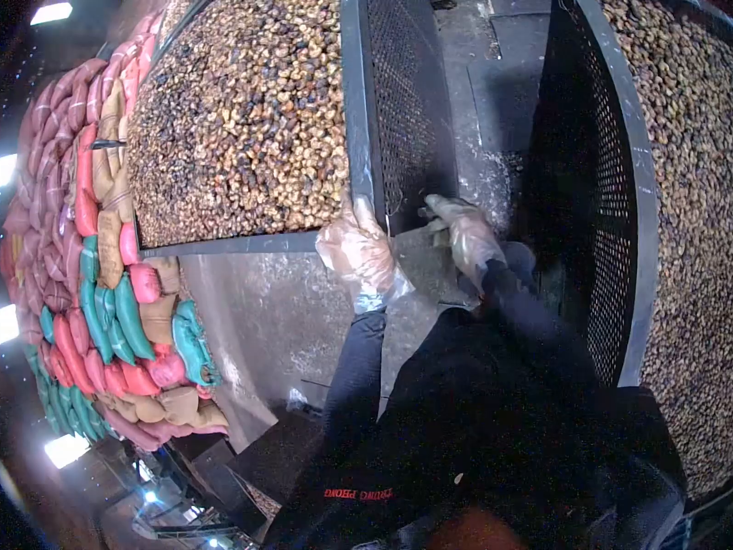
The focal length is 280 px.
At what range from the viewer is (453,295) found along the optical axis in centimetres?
141.0

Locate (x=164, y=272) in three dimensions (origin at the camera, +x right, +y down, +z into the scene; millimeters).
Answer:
(-2267, -12, 2543)

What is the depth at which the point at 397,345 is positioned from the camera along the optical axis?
1.596m

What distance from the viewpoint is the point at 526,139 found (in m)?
0.997

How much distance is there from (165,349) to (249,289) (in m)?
1.706

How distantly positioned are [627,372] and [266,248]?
74.2 cm

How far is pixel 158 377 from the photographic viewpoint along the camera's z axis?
2.527m

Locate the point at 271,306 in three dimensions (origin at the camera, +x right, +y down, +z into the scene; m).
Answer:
(-0.737, 0.244, 2.086)

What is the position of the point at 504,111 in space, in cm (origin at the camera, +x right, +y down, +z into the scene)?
(61.1, -73.8, 99.6)

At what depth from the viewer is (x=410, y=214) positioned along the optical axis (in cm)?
54.8

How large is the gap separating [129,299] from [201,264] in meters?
0.966

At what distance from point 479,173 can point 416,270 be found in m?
0.578

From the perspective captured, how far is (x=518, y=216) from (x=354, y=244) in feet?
3.310

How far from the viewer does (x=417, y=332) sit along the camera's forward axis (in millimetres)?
1531

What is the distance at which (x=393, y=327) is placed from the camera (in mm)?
1564

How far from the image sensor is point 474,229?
0.433m

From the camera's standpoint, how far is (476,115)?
1071 mm
